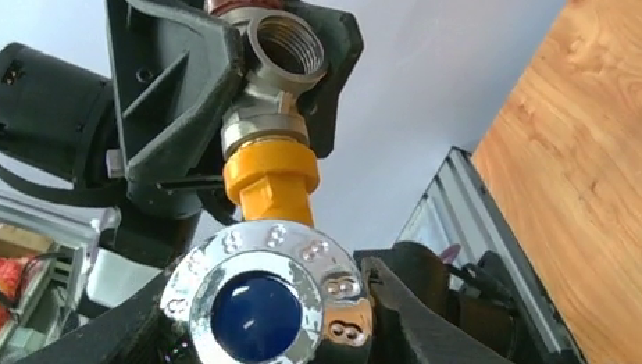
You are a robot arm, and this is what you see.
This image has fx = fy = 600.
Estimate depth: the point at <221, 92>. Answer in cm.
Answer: 16.7
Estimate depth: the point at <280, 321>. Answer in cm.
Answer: 10.6
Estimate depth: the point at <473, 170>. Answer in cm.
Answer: 70.3
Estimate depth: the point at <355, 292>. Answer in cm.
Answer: 11.0
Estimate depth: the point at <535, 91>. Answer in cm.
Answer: 62.1
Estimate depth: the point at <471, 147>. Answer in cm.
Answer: 76.1
